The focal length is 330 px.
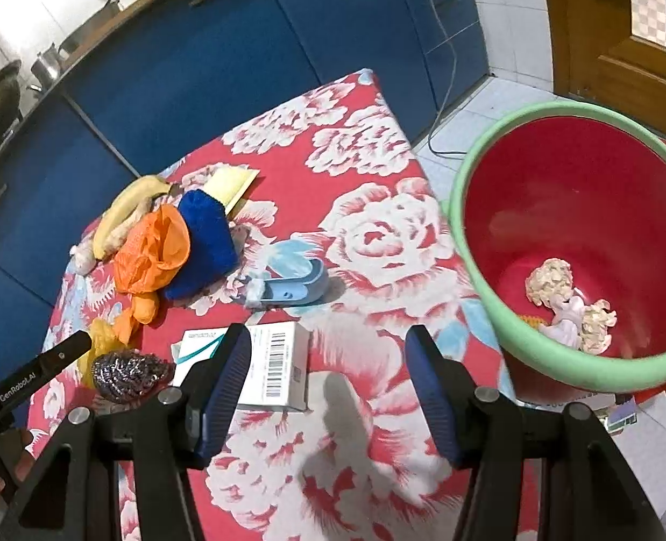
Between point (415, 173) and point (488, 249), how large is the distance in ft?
0.540

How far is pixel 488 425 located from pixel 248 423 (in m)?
0.155

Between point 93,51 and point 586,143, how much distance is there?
74.8 cm

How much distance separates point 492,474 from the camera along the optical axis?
52mm

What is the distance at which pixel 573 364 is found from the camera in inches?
5.29

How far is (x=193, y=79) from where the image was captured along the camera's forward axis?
21.27 inches

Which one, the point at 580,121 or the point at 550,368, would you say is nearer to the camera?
the point at 550,368

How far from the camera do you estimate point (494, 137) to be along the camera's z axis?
0.240 metres

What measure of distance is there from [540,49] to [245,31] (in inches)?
40.50

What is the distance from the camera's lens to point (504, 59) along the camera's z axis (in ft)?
3.199

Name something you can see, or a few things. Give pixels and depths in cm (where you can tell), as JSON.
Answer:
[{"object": "white box", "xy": [273, 366], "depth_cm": 17.5}, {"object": "wooden door", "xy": [626, 25]}, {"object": "blue cloth", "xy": [205, 234], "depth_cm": 23.7}, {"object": "steel scourer", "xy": [130, 376], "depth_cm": 20.1}, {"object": "yellow card", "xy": [229, 182], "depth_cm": 29.9}, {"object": "light-blue scoop", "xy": [290, 291], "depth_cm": 21.5}]

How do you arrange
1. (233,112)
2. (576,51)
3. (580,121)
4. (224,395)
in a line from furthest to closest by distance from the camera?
(576,51) → (233,112) → (580,121) → (224,395)

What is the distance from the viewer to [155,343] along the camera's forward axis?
25.0 cm

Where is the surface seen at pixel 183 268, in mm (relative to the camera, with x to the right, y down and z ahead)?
(-114, 0, 235)

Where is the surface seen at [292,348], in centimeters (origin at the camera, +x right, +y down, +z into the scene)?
(-2.2, 4.3, 17.7)

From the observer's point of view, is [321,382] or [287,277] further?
[287,277]

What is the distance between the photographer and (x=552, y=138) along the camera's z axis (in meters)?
0.244

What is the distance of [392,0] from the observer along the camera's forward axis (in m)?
0.672
